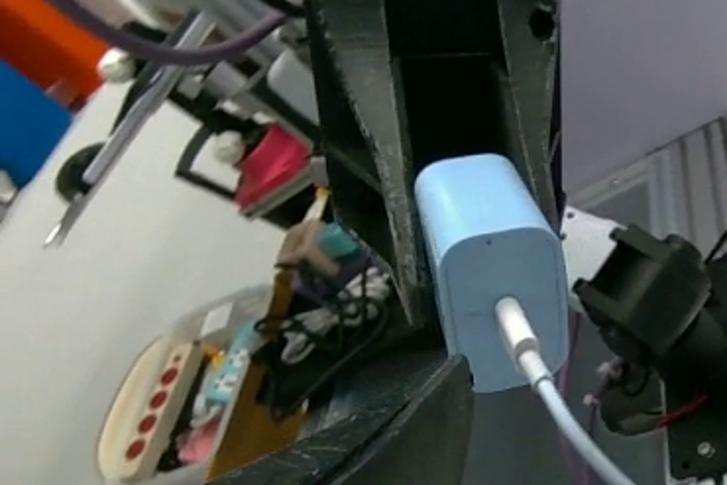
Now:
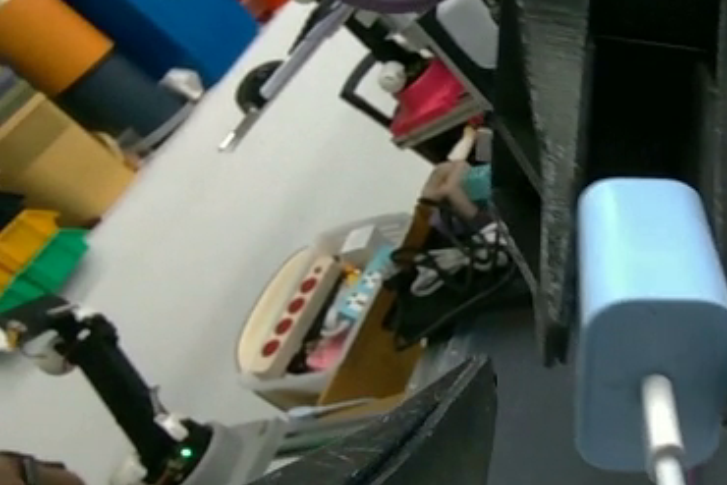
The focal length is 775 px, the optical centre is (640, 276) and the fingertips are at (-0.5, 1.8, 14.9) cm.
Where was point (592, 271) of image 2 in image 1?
[435, 231]
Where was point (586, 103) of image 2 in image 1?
[402, 107]
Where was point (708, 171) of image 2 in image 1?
[516, 144]
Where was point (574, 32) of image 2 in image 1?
[379, 51]
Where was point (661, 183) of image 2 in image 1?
[478, 157]
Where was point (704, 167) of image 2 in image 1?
[512, 142]
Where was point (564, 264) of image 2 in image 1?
[412, 238]
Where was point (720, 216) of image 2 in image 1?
[532, 176]
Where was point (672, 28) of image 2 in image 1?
[463, 39]
